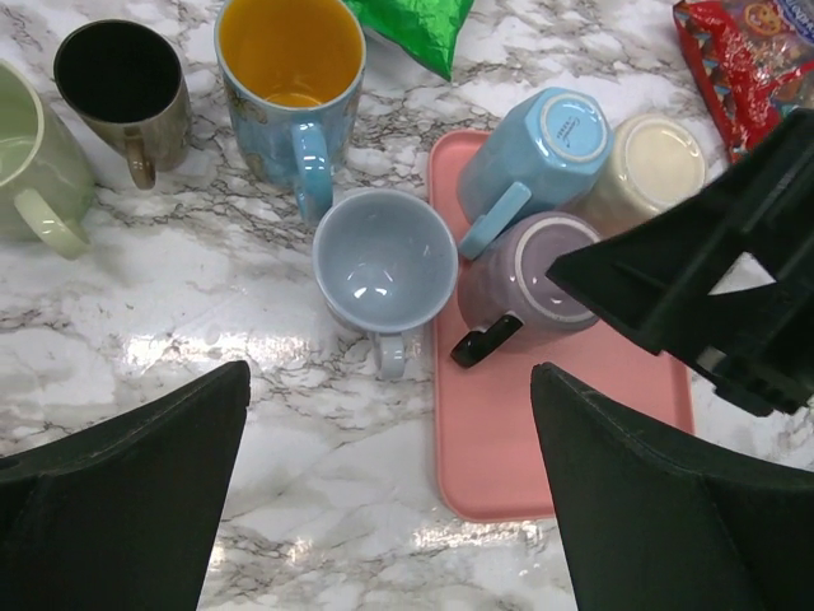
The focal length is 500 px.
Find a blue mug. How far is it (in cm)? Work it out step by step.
Position in the image: (289, 56)
Opposite edges: (229, 112), (355, 112)
Size in pixels = 355 − 229 = 126 px
True size ≈ 7.6 cm
Distance = focal length × true size / size in pixels = 500 × 7.6 / 126 = 30.2 cm
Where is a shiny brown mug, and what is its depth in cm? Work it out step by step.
Position in the image: (117, 70)
Opposite edges: (91, 127), (176, 56)
Size in pixels = √((176 − 91)² + (127 − 56)²) = 111 px
True size ≈ 6.5 cm
Distance = focal length × true size / size in pixels = 500 × 6.5 / 111 = 29.3 cm
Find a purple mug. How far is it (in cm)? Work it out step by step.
Position in the image: (515, 311)
Opposite edges: (504, 233), (541, 344)
Size in pixels = √((541 − 504)² + (344 − 233)²) = 117 px
True size ≈ 7.9 cm
Distance = focal length × true size / size in pixels = 500 × 7.9 / 117 = 33.8 cm
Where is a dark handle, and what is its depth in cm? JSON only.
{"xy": [478, 344], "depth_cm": 33.0}
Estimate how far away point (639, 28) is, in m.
0.486
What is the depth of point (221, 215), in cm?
36.7
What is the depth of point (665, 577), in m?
0.073
